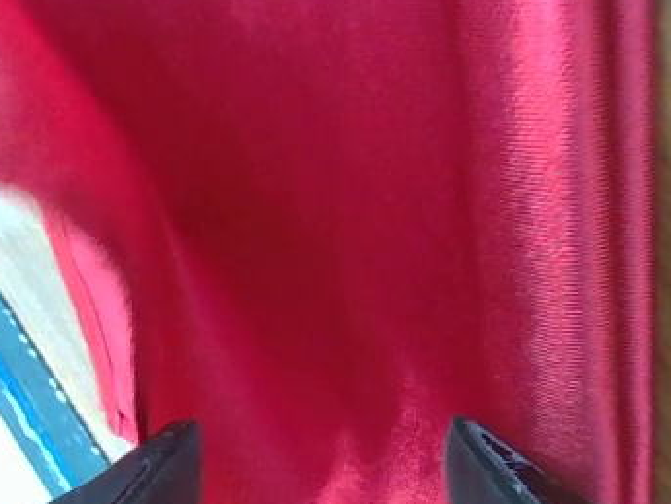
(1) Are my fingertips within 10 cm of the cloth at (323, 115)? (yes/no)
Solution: Yes
